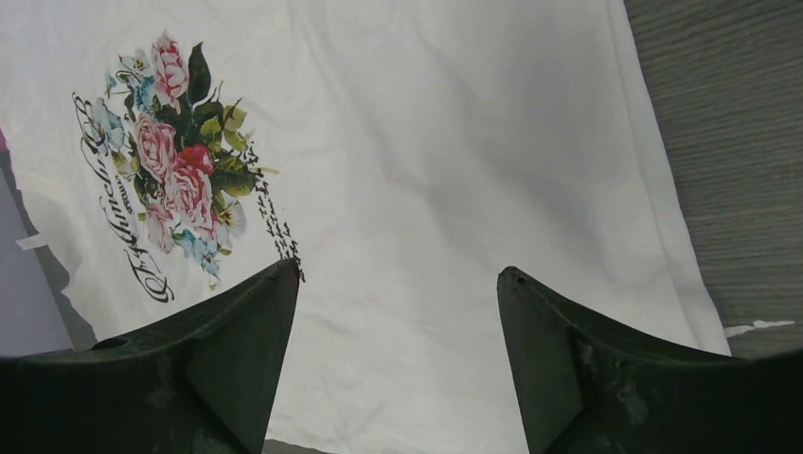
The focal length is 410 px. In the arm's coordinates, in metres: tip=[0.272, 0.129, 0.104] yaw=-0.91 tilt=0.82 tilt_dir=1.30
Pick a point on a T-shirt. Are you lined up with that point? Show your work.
T-shirt: at (408, 142)
Where the gripper would land if it went straight down: (485, 225)
Offset right in the image ≈ -0.047 m
Offset up in the image ≈ 0.043 m
Image right, in the arm's axes = (cos(yaw), sin(yaw)) = (cos(-0.91), sin(-0.91)) = (0.614, -0.790)
Image up, in the arm's axes = (-sin(yaw), cos(yaw)) = (0.790, 0.614)
Move = offset right × image right + offset up × image up = -0.047 × (0.614, -0.790) + 0.043 × (0.790, 0.614) = (0.005, 0.064) m
New position = tip + move = (0.272, 0.129) + (0.005, 0.064) = (0.277, 0.193) m
Distance to move = √(0.005² + 0.064²) = 0.064 m
Lined up (within 0.02 m)? 0.064 ≥ 0.02, so no
